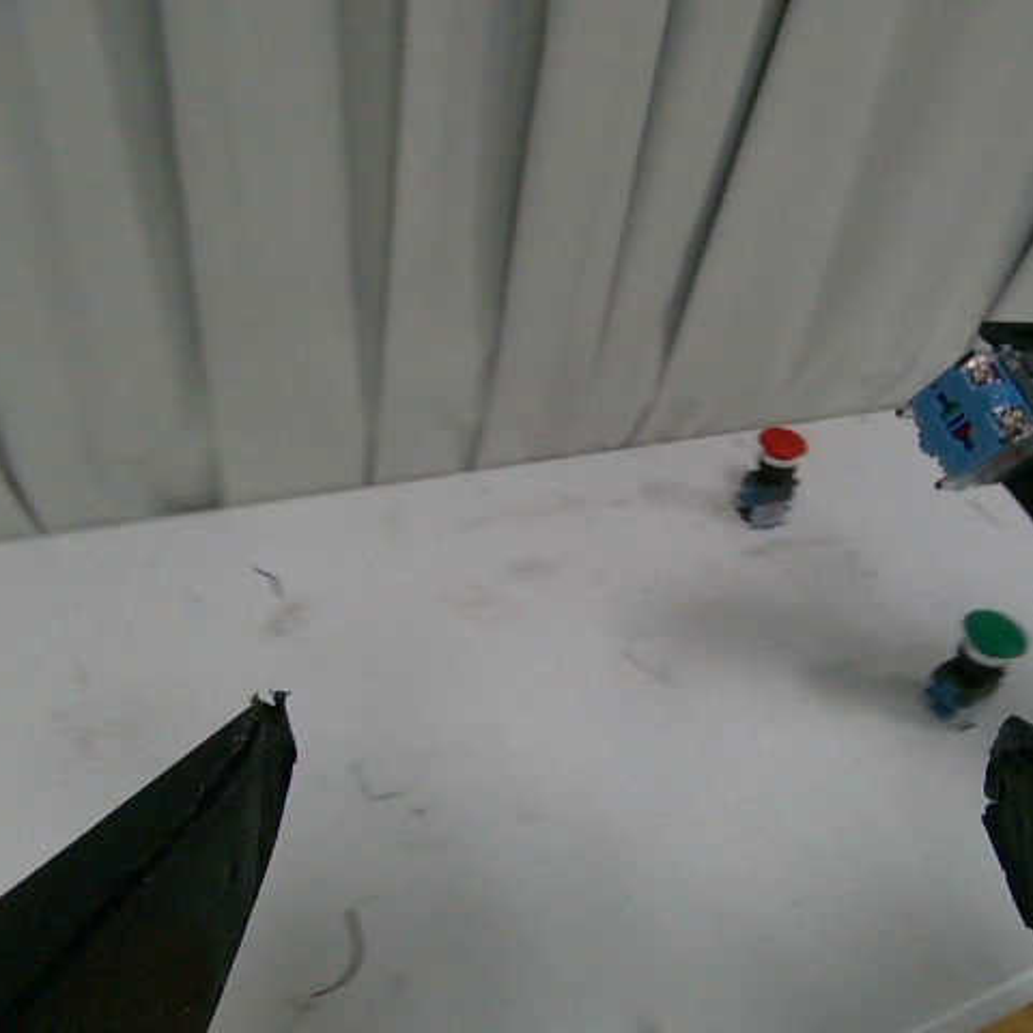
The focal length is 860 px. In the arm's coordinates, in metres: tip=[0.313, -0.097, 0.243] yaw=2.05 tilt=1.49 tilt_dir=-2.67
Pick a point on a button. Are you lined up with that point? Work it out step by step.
Button: pixel (978, 425)
Going straight down, the gripper lands: below the picture
Offset right in the picture ≈ 0.113 m
Offset up in the picture ≈ 0.142 m
Picture right, in the arm's axes = (cos(yaw), sin(yaw)) = (cos(2.05), sin(2.05)) = (-0.461, 0.887)
Picture up, in the arm's axes = (-sin(yaw), cos(yaw)) = (-0.887, -0.461)
Move = offset right * picture right + offset up * picture up = 0.113 * (-0.461, 0.887) + 0.142 * (-0.887, -0.461) = (-0.178, 0.035) m
New position = tip + move = (0.313, -0.097) + (-0.178, 0.035) = (0.135, -0.062) m
Distance to move = sqrt((-0.178)^2 + 0.035^2) = 0.181 m
Lined up (within 0.02 m)? 0.181 >= 0.02, so no
